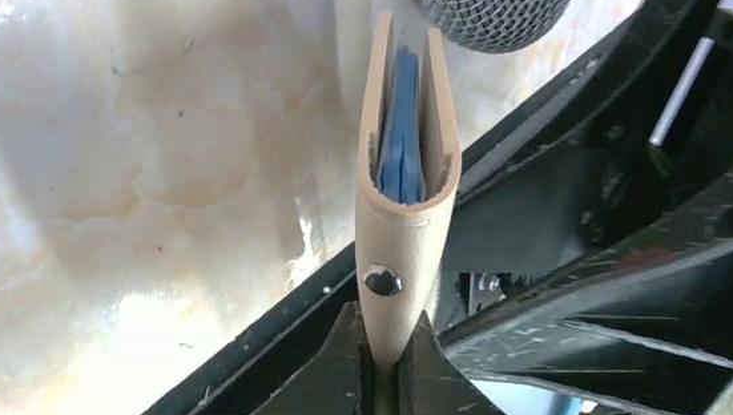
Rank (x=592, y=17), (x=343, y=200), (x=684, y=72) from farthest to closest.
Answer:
(x=592, y=17)
(x=343, y=200)
(x=684, y=72)

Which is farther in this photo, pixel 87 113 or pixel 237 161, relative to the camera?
pixel 237 161

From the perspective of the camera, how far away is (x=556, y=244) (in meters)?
0.197

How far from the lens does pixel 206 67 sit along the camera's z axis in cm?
14.4

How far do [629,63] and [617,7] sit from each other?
0.232 metres

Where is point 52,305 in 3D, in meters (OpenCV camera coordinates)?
(-0.072, 0.023, 0.132)

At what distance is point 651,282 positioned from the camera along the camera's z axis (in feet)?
0.468

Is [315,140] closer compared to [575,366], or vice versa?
[575,366]

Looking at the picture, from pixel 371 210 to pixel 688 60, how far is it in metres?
0.138

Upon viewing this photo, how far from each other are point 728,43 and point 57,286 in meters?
0.191

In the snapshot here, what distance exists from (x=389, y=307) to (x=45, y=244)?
8.0 cm

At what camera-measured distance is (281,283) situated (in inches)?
7.72

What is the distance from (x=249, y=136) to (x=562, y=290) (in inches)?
3.67

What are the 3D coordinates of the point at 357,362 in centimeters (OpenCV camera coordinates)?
(-0.2, 2.7, 10.0)

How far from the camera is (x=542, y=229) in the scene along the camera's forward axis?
0.192 m

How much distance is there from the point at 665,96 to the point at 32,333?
18.5 cm

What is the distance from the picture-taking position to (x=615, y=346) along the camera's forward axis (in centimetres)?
15.4

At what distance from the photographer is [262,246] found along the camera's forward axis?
0.182 metres

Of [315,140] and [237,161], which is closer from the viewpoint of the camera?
[237,161]

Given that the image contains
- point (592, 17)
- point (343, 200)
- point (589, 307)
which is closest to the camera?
point (589, 307)

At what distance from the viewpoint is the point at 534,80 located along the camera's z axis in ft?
1.007

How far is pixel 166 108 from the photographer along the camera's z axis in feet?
0.455

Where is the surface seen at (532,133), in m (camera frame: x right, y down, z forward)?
(0.053, -0.023, 0.184)
